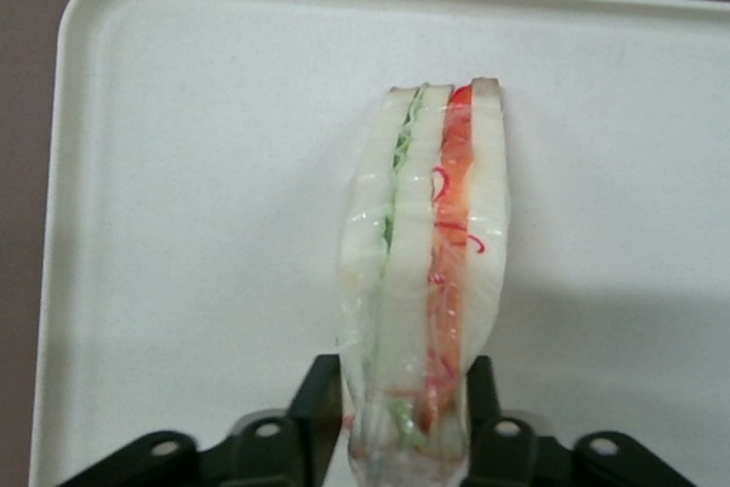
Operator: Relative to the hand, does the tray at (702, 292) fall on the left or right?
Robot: right
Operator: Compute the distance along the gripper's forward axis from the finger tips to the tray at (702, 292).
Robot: 6.6 centimetres
